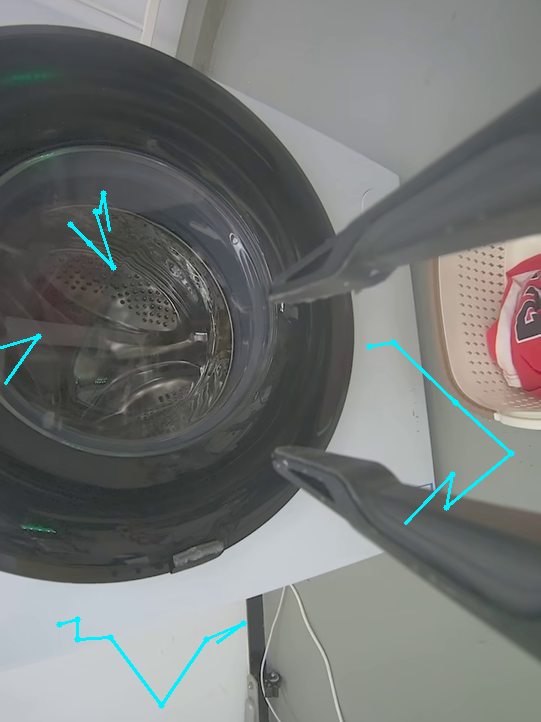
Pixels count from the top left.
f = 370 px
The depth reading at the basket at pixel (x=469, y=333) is 49.6cm.
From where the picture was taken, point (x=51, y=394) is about 33.0cm away.
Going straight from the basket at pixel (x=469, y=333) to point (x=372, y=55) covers 67.1cm.
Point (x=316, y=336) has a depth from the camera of 45.4cm.
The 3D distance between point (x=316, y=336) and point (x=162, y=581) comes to 30.5cm.
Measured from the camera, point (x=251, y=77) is 118.9cm away.
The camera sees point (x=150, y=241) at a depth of 42.6cm.
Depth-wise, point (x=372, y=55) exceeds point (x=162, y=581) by 44.8cm.
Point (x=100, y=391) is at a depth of 36.7cm.
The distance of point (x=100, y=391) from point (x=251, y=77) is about 126.5cm.
